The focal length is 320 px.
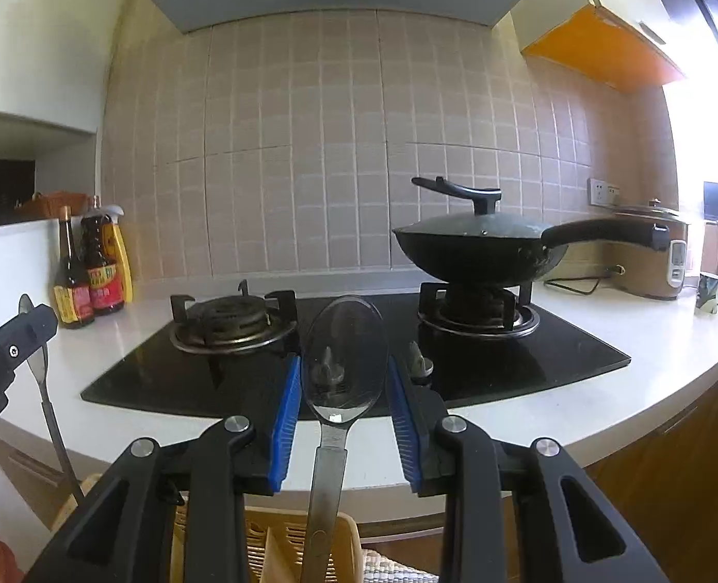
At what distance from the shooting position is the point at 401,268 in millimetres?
772

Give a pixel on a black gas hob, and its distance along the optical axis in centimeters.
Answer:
(527,361), 36.2 centimeters

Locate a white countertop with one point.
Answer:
(647, 350)

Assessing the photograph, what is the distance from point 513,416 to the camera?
0.263m

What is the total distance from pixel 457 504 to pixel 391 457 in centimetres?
19.8

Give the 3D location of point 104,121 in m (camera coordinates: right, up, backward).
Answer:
(-0.734, 0.495, -0.596)

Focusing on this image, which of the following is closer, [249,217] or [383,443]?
[383,443]

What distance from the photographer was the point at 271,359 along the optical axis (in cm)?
40.3

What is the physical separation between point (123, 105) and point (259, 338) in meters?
0.803

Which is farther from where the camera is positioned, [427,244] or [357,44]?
[357,44]

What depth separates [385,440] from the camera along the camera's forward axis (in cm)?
24.9

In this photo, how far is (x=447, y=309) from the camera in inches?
20.20

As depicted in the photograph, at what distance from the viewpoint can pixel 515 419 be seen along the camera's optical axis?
257mm

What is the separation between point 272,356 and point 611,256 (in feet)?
3.122

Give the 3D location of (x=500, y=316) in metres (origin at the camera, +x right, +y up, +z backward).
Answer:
(0.223, -0.040, -0.466)

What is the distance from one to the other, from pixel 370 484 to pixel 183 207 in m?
0.754

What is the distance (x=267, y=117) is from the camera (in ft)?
2.168

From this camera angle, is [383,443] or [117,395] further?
[117,395]

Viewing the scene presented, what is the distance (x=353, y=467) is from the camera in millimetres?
219
